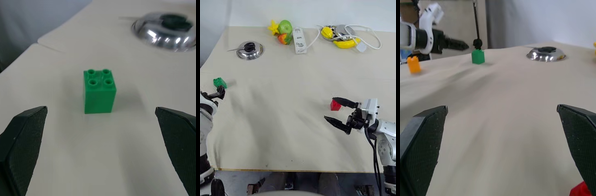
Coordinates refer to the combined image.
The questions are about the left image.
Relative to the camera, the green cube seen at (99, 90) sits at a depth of 16 centimeters.
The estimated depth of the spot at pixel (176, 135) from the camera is 8 centimeters.
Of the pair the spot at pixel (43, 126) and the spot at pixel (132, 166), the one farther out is the spot at pixel (132, 166).
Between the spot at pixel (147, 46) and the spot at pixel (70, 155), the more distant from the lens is the spot at pixel (147, 46).
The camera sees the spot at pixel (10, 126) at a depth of 7 centimeters.
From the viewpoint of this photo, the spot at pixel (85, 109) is 18 centimeters away.
